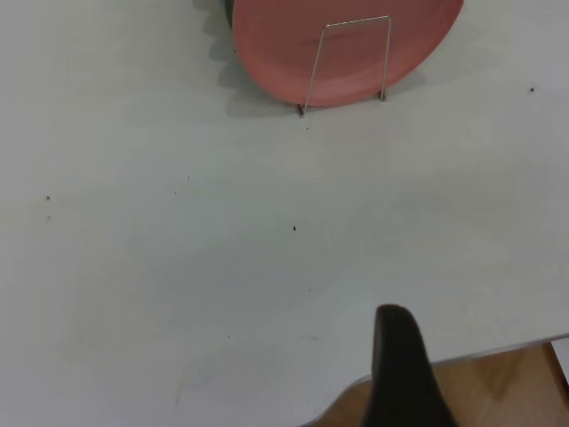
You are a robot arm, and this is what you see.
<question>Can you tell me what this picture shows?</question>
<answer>A pale, lightly marked surface with a reddish rounded object held by a thin wire stand at the top, and a dark gripper finger near a brown area at the bottom right.</answer>
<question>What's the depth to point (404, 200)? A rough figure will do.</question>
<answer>Approximately 49 centimetres</answer>
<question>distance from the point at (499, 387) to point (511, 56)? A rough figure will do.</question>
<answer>Approximately 34 centimetres</answer>
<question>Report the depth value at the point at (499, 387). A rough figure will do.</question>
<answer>Approximately 42 centimetres</answer>
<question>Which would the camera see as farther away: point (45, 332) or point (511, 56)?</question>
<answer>Point (511, 56)</answer>
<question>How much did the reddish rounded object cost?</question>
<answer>I can't tell its price from the photo.</answer>
